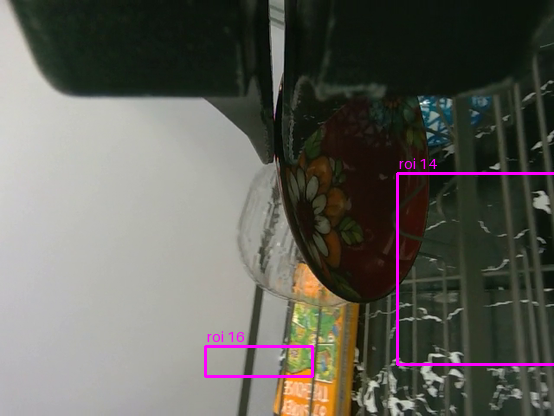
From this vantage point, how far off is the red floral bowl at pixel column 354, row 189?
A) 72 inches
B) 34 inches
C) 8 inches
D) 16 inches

C

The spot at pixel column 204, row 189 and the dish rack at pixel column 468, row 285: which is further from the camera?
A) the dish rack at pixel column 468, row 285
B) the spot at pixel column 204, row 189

B

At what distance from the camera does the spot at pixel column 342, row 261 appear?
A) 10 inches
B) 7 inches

B

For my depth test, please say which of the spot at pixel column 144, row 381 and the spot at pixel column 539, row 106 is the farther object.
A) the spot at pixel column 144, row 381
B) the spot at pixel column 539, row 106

A

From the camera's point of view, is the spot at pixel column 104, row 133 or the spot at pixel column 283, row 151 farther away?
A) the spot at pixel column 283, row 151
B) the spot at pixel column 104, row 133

B

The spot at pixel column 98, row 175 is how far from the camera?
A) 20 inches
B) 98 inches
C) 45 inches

A

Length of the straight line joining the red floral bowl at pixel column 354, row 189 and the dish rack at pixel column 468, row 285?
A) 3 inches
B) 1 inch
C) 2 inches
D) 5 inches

D

